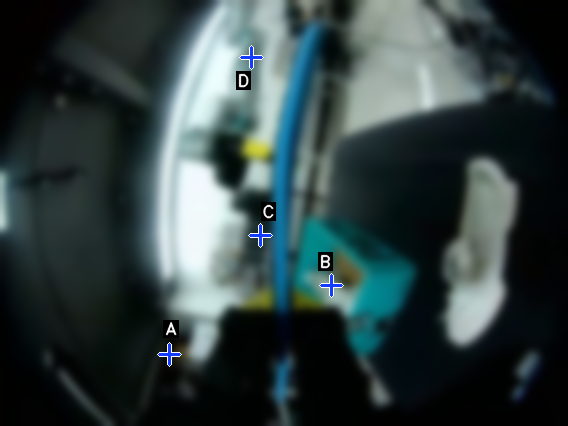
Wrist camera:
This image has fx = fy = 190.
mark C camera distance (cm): 283
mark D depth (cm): 47
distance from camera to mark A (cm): 253
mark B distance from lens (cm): 56
